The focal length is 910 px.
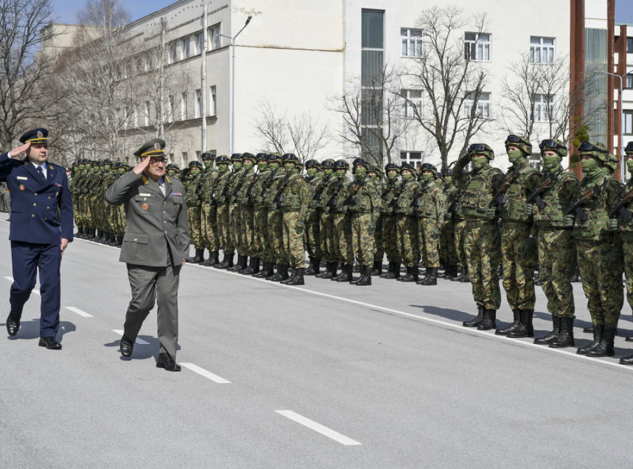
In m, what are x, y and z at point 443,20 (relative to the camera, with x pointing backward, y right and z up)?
(-48.38, 6.72, 11.30)

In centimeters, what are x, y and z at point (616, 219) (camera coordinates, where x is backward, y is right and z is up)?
(-904, 297, 15)

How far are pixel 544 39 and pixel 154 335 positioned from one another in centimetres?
4546

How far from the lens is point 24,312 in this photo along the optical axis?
38.1 ft

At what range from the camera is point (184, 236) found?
8570mm

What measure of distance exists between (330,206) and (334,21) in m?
32.8

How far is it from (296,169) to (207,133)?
32936 mm

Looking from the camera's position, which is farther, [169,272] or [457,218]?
[457,218]

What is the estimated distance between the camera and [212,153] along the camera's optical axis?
21.9 meters

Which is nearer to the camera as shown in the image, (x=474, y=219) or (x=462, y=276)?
(x=474, y=219)

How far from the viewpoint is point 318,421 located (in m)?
6.52

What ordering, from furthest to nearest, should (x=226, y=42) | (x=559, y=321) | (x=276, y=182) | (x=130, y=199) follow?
(x=226, y=42), (x=276, y=182), (x=559, y=321), (x=130, y=199)

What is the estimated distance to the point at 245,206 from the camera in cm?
1809

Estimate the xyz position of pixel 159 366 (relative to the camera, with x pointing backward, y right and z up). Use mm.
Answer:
(-8375, -1441, -1209)

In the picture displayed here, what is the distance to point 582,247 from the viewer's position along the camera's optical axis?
956 centimetres

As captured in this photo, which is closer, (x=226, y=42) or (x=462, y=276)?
(x=462, y=276)

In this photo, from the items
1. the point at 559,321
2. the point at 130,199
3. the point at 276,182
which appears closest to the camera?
the point at 130,199

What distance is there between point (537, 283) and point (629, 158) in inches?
327

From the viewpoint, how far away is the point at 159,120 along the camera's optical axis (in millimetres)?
50156

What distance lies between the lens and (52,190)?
31.1ft

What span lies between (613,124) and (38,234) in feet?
173

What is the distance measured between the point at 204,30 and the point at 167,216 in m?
36.6

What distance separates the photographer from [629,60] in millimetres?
73812
